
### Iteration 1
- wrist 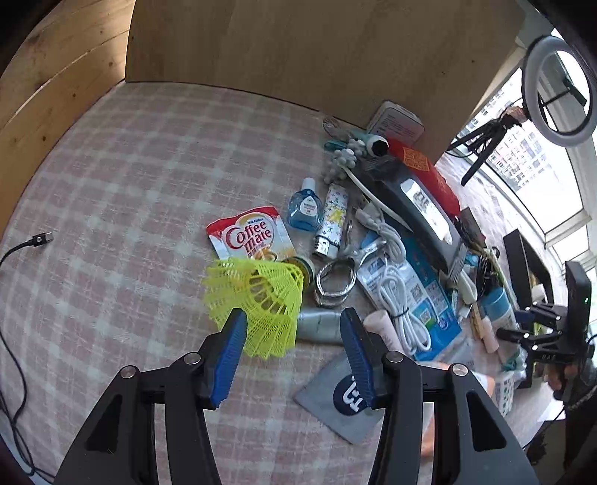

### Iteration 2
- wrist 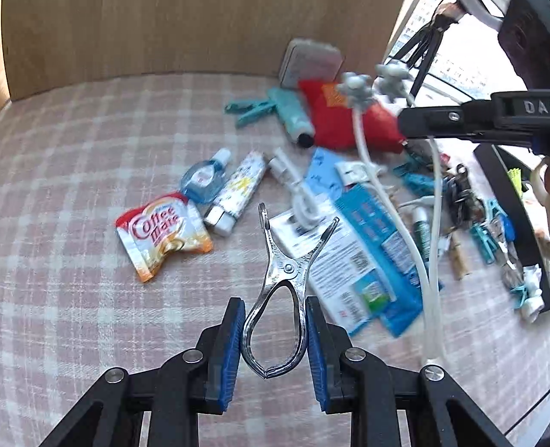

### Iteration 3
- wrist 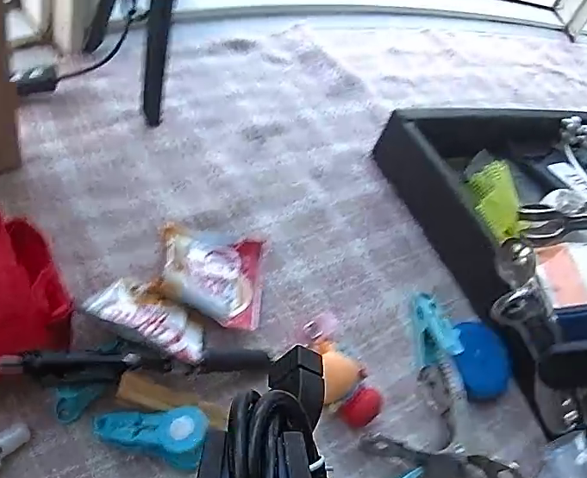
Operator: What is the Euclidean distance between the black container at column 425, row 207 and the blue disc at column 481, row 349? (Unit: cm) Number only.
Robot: 10.6
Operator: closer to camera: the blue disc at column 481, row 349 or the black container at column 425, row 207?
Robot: blue disc
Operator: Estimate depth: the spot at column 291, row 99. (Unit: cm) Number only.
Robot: 40.9
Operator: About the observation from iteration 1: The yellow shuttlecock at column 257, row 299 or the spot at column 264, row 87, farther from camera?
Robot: spot at column 264, row 87
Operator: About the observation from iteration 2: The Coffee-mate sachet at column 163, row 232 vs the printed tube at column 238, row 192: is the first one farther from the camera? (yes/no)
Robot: No.
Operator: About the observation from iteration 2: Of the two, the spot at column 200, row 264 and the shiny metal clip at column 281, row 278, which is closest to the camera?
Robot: shiny metal clip at column 281, row 278
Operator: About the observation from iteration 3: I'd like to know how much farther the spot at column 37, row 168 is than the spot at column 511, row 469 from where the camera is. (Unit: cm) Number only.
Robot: 3.9
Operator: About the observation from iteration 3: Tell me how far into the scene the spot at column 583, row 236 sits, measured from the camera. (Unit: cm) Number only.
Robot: 34.4
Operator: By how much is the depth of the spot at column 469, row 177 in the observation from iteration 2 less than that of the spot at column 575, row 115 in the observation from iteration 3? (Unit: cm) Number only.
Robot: 16.5
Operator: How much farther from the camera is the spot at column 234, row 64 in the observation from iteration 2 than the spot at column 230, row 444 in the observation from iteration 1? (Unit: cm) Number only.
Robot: 17.1
